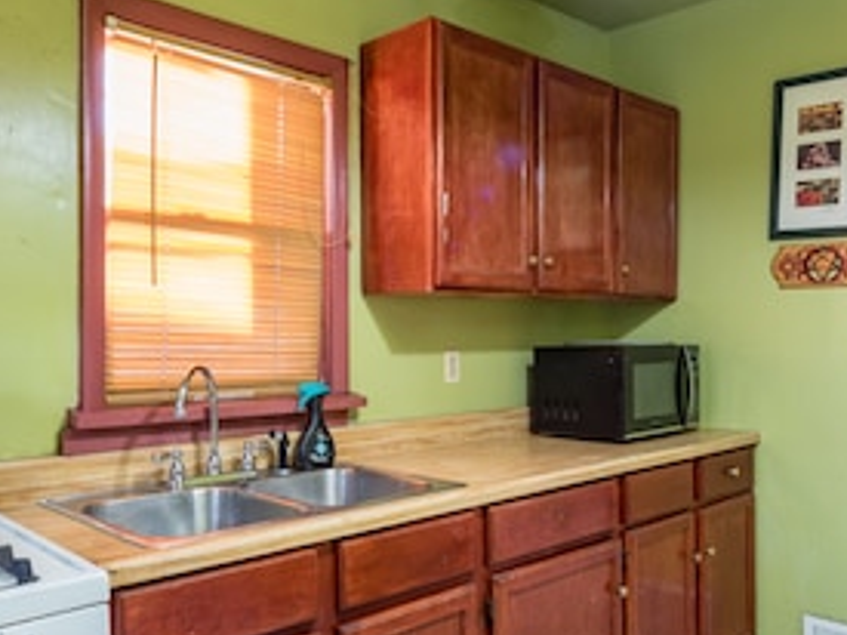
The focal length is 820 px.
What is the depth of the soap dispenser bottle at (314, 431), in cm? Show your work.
Edge pixels: (309, 382), (316, 470)
Actual size ≈ 23.8 cm
Size in the image = √((316 - 309)² + (470 - 382)²) = 88 px
Distance from the camera = focal length · actual size / size in the image = 820 · 23.8 / 88 = 221.8 cm
